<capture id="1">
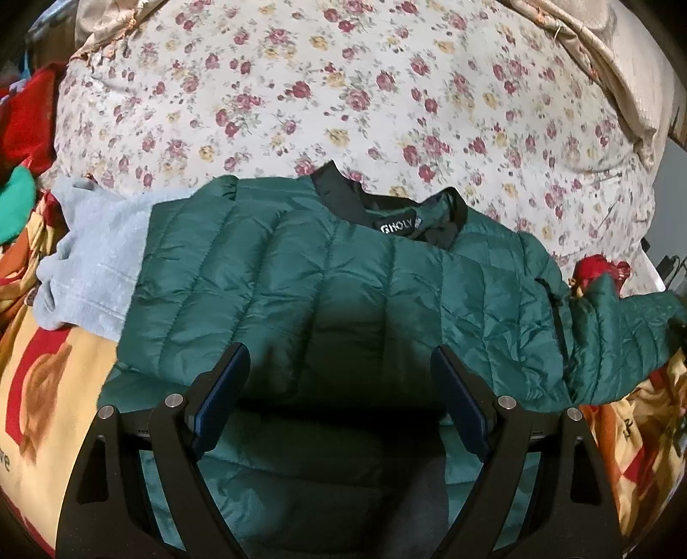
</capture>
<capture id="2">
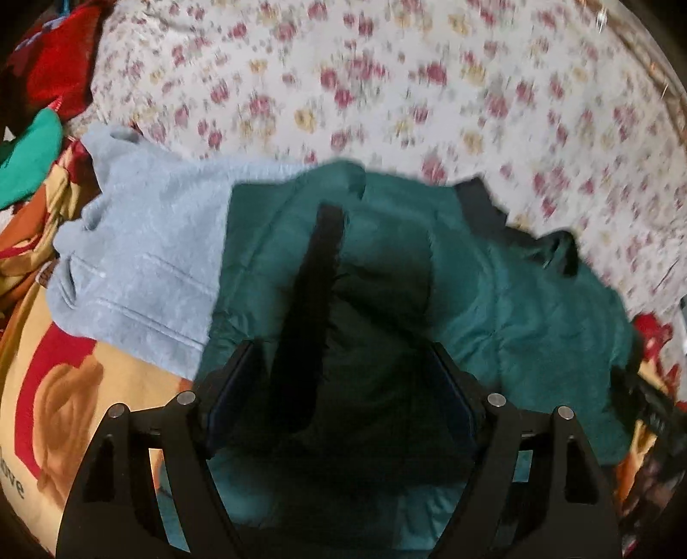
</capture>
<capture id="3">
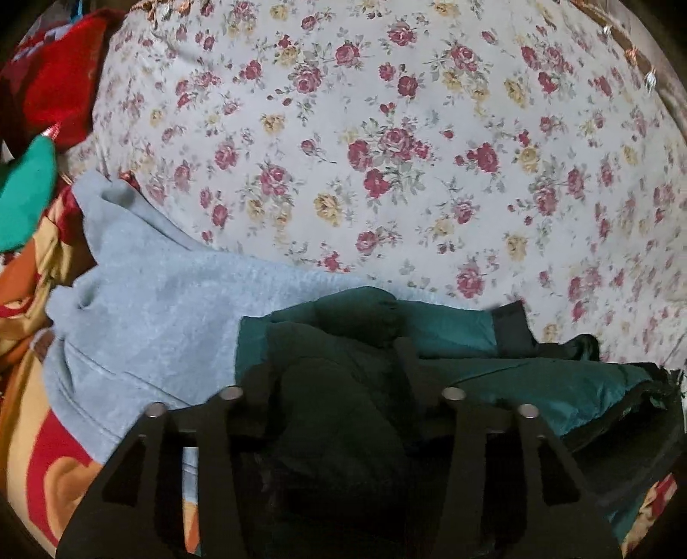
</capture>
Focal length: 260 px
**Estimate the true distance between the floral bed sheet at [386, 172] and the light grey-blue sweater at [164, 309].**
Approximately 21.5 centimetres.

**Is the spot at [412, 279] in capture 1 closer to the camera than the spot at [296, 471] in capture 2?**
No.

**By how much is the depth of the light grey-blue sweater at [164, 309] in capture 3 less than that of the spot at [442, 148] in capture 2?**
5.2 centimetres.

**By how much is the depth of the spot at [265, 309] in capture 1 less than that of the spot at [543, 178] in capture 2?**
4.1 centimetres.

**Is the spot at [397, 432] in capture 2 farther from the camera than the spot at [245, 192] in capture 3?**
No.

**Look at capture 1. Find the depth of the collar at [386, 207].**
Approximately 27.1 centimetres.

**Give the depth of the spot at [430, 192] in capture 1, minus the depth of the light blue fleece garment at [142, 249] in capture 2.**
15.2 centimetres.

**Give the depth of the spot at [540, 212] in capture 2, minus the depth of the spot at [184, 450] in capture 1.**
18.4 centimetres.

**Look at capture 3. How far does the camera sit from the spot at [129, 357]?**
Approximately 15.2 centimetres.

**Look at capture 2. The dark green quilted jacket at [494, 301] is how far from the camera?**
Approximately 13.6 centimetres.

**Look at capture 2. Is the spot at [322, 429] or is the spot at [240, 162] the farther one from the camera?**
The spot at [240, 162].

